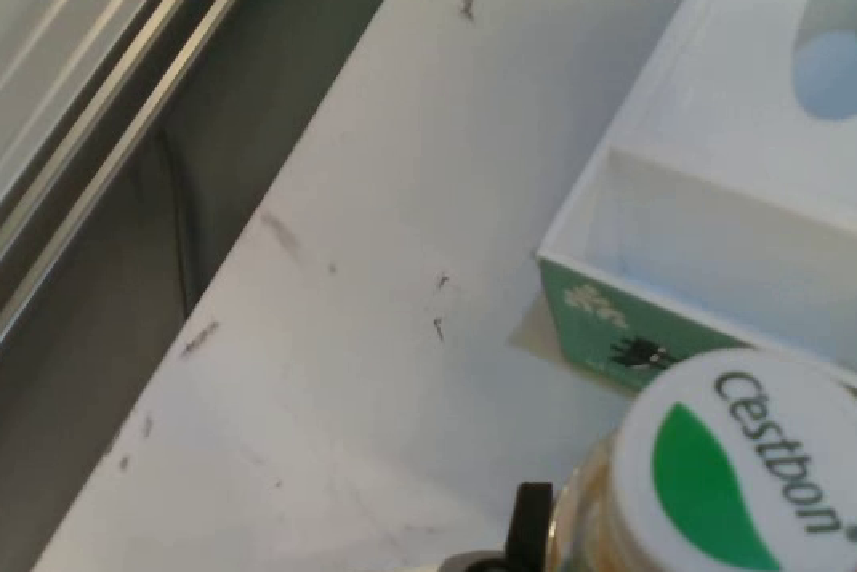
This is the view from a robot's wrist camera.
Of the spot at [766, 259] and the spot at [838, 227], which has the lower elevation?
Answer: spot at [766, 259]
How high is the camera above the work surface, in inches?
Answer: 13.1
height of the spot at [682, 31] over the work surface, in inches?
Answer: 3.2
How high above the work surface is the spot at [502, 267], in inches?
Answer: 0.0
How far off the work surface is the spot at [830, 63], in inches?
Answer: 0.6
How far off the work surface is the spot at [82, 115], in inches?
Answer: 0.0
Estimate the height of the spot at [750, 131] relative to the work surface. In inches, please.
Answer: 3.2
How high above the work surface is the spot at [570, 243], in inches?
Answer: 2.9
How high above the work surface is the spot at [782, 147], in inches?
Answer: 3.2
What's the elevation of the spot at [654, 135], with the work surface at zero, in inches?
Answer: 3.2
